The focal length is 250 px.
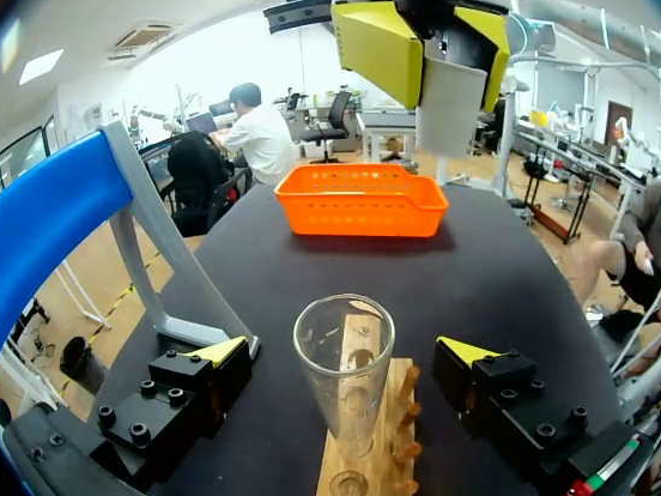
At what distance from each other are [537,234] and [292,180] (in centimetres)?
219.0

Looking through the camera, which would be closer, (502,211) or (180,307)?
(180,307)

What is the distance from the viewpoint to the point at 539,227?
174.6 cm

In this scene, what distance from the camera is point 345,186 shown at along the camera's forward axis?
0.532 metres

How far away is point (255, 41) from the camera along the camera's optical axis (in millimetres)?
3800

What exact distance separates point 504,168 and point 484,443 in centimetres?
244.7

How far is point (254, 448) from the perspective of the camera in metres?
0.179

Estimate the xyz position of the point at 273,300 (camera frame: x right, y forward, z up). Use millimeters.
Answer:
(-79, 341, -72)

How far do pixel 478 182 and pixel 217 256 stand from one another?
2.553 metres

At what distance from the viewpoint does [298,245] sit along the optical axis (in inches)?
17.37

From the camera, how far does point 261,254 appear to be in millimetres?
427

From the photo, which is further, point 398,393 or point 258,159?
point 258,159

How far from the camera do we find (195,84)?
4.449 metres

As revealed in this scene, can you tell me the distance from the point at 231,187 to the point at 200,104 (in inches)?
100.77

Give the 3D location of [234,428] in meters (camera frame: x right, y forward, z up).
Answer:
(-0.099, 0.195, -0.181)

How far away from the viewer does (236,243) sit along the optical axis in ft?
1.505

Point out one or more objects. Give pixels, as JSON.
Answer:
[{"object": "test tube", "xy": [343, 387]}, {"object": "rack", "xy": [365, 476]}]

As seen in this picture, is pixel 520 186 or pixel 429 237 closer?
pixel 429 237
